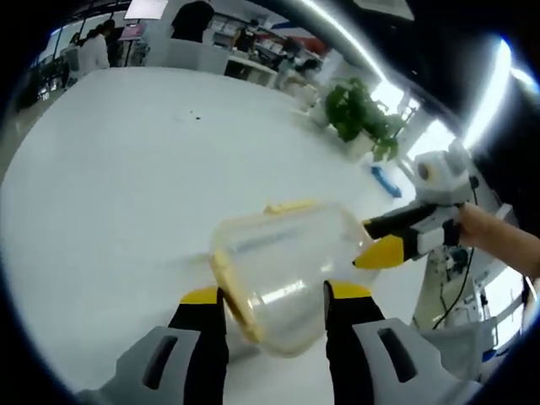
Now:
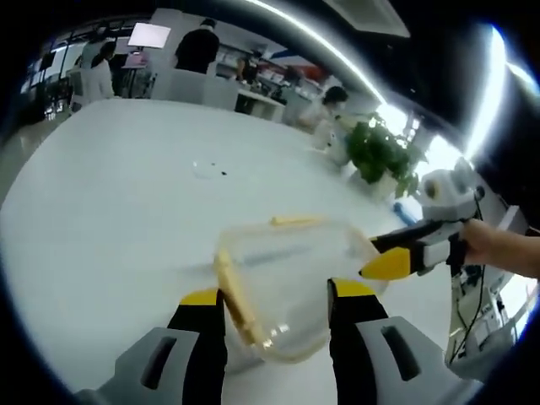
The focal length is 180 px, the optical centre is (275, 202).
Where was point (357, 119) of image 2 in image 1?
[337, 82]
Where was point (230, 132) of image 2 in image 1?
[215, 91]
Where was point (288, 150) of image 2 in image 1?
[268, 108]
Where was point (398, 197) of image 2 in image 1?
[377, 160]
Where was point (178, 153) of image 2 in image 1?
[166, 105]
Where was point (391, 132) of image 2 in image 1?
[371, 97]
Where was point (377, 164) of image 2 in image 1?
[353, 124]
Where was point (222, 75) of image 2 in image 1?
[220, 44]
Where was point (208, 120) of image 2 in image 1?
[197, 82]
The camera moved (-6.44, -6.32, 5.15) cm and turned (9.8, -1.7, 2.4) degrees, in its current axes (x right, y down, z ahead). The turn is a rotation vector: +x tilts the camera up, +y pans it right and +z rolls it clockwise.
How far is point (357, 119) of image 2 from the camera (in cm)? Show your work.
Match in image 1: (337, 82)
Lens distortion: too large to triangulate
Estimated depth: about 59.2 cm
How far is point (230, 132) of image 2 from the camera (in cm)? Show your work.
Match in image 1: (215, 91)
Lens distortion: too large to triangulate
Estimated depth: about 52.9 cm
